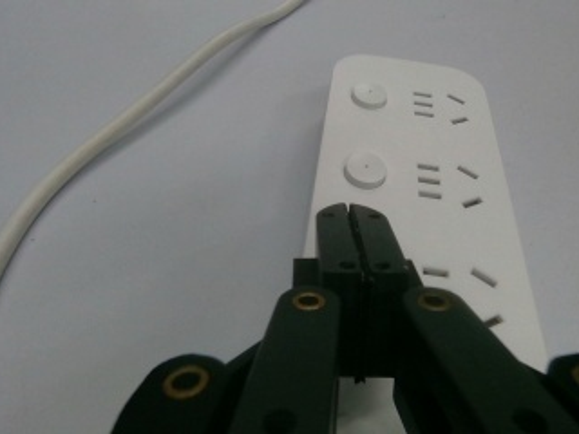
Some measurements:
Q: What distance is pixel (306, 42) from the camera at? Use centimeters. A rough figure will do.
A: 24 cm.
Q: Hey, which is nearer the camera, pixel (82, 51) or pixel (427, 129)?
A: Pixel (427, 129).
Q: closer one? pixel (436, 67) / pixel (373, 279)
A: Pixel (373, 279).
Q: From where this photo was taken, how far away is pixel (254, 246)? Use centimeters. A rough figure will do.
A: 15 cm.
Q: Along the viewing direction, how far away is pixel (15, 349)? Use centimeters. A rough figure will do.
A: 12 cm.
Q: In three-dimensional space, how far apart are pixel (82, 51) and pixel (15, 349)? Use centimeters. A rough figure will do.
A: 17 cm.
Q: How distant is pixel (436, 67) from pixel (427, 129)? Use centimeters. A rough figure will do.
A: 4 cm.
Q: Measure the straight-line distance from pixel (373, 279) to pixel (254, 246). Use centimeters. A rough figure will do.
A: 8 cm.
